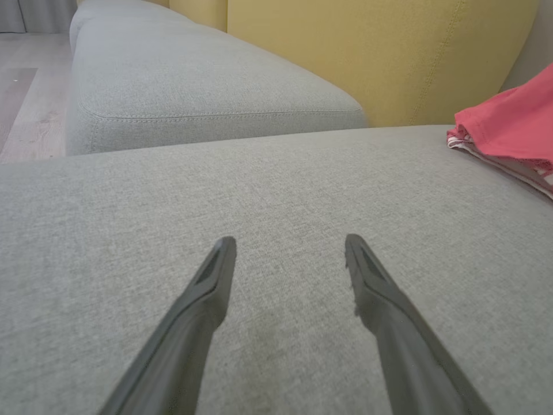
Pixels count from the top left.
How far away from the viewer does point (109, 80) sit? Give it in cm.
46.2 cm.
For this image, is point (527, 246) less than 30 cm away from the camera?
Yep.
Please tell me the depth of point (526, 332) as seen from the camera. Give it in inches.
4.7 in.
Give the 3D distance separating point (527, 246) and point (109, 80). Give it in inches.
22.4 in.
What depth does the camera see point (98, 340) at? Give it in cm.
9.9 cm.
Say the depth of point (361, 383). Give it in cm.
9.6 cm.
